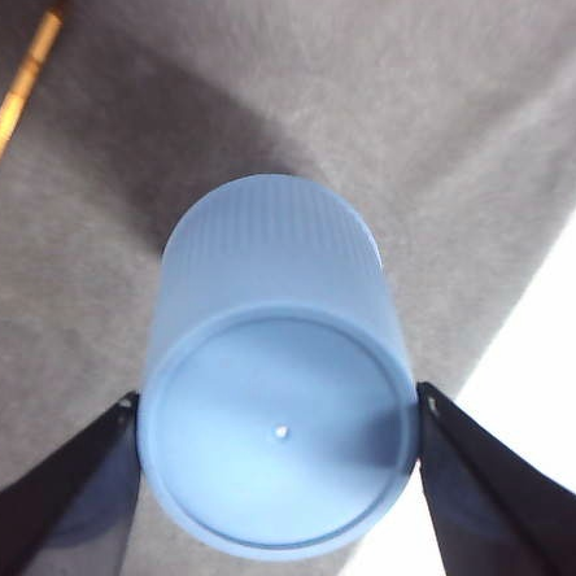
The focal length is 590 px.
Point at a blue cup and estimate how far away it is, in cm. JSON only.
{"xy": [278, 410], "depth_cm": 11.6}
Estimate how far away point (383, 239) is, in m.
0.294
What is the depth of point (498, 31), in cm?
27.6
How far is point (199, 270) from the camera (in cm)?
13.2
